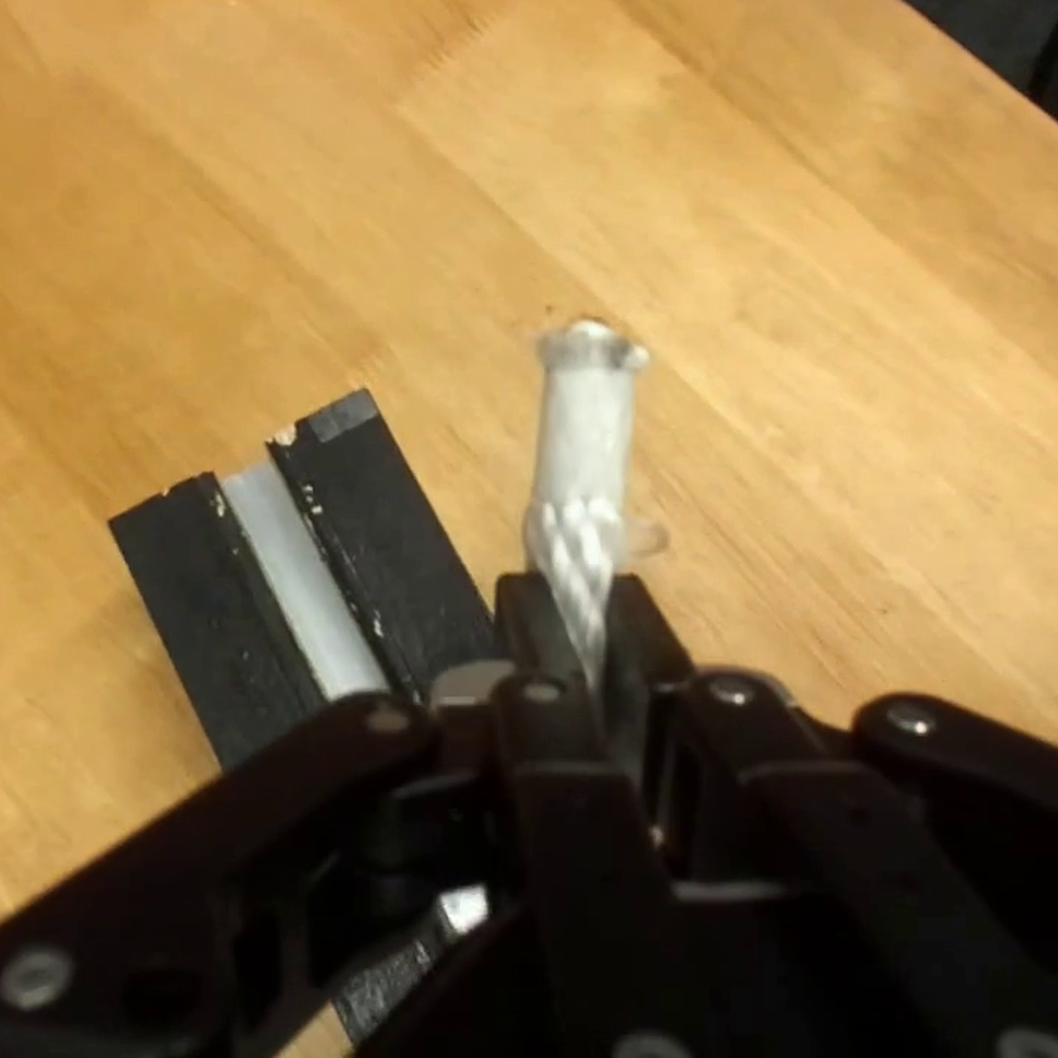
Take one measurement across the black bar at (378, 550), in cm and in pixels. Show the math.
Actual size ≈ 2.6 cm
Endpoints: (335, 574), (437, 519)
Size in the image = √((437 − 335)² + (574 − 519)²) = 116 px
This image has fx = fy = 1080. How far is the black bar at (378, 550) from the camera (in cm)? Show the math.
Distance = focal length × actual size / size in the image = 1080 × 2.6 / 116 = 24.2 cm
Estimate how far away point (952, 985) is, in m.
0.074
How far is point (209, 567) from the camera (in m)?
0.241
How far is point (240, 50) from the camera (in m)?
0.343
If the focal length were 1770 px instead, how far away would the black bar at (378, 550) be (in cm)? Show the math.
Distance = focal length × actual size / size in the image = 1770 × 2.6 / 116 = 39.7 cm
